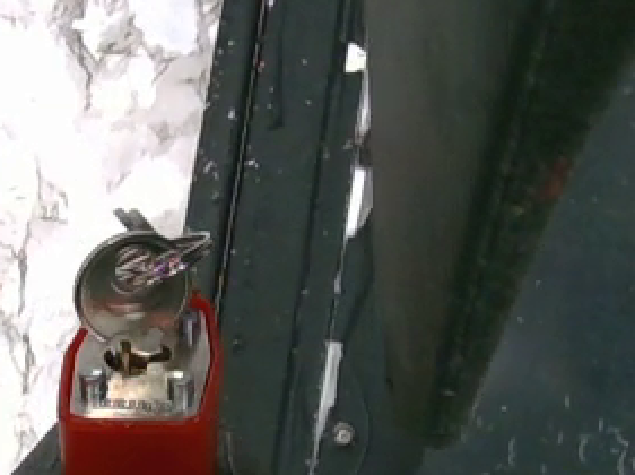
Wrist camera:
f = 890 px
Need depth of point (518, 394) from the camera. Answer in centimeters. ~51.1 centimeters.
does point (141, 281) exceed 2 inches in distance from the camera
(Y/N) Y.
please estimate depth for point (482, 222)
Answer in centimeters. ~8.3 centimeters.
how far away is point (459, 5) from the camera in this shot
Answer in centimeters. ~8.2 centimeters.
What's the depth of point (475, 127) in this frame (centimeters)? ~8.0 centimeters.
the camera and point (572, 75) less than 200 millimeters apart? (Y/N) Y.
